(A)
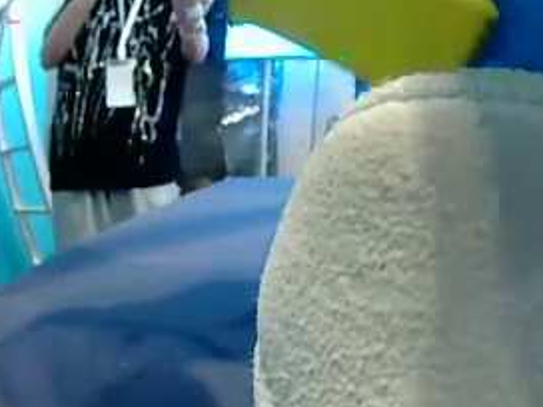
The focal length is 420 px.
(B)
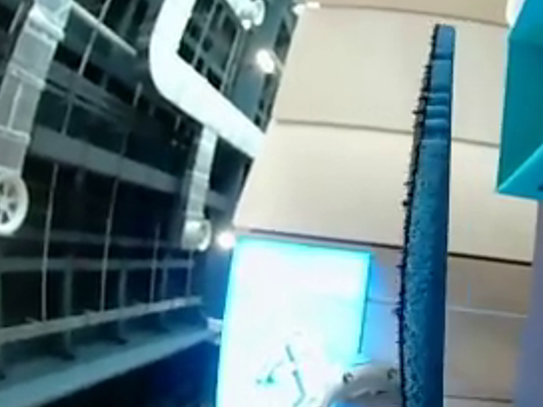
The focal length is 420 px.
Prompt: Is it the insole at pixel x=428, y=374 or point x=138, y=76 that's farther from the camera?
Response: Point x=138, y=76

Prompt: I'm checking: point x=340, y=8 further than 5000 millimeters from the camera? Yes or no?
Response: No

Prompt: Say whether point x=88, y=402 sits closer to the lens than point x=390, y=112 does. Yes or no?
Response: No

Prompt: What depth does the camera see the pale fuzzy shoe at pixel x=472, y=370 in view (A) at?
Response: 43 millimeters

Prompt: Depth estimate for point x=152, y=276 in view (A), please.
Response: 360 millimeters

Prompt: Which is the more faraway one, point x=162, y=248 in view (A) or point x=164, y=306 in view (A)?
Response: Point x=162, y=248 in view (A)

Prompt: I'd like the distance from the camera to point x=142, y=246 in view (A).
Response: 453 millimeters

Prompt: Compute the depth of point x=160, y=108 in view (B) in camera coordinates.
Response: 5996 millimeters

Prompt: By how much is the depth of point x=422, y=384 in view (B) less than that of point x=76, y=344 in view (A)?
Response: 172 millimeters

